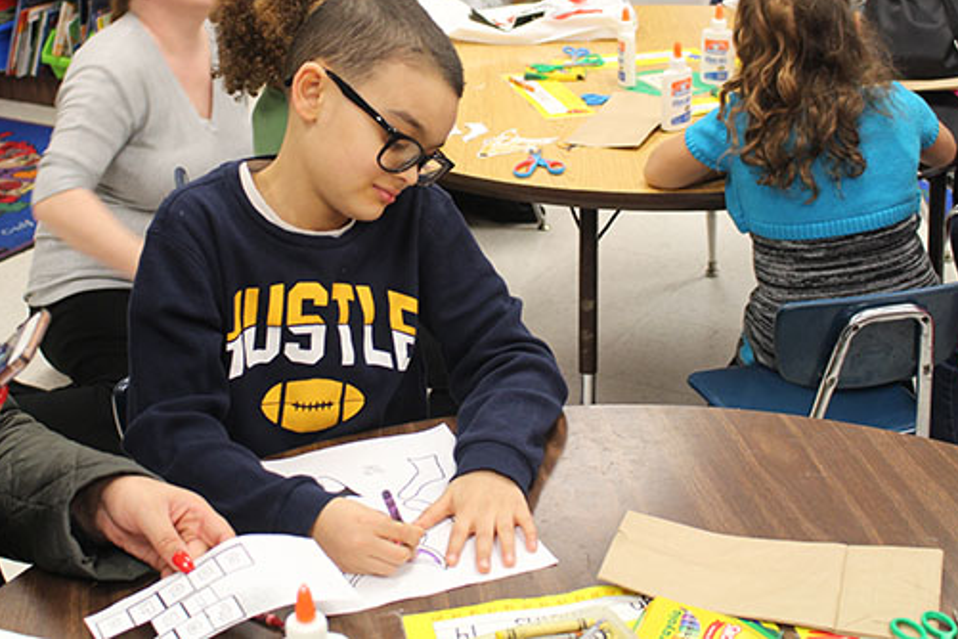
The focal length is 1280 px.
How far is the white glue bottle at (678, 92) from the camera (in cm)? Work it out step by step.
Edge pixels: (679, 42), (675, 131)
Actual size ~ 17.7 cm
Apparent size = sqrt((679 - 675)**2 + (131 - 42)**2) = 89 px
Distance from the camera = focal length * actual size / apparent size = 1280 * 17.7 / 89 = 254.6 cm
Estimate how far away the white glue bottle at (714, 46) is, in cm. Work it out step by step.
Edge pixels: (722, 4), (717, 89)
Actual size ~ 18.4 cm
Apparent size = sqrt((722 - 717)**2 + (89 - 4)**2) = 85 px
Distance from the camera = focal length * actual size / apparent size = 1280 * 18.4 / 85 = 277.1 cm
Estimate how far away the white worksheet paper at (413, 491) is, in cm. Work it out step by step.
Edge pixels: (322, 605), (552, 552)
Actual size ~ 24.8 cm
Apparent size = sqrt((552 - 322)**2 + (605 - 552)**2) = 236 px
Distance from the camera = focal length * actual size / apparent size = 1280 * 24.8 / 236 = 134.5 cm
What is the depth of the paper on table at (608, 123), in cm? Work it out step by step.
Edge pixels: (566, 142), (661, 98)
Actual size ~ 21.2 cm
Apparent size = sqrt((661 - 566)**2 + (142 - 98)**2) = 105 px
Distance from the camera = focal length * actual size / apparent size = 1280 * 21.2 / 105 = 258.4 cm
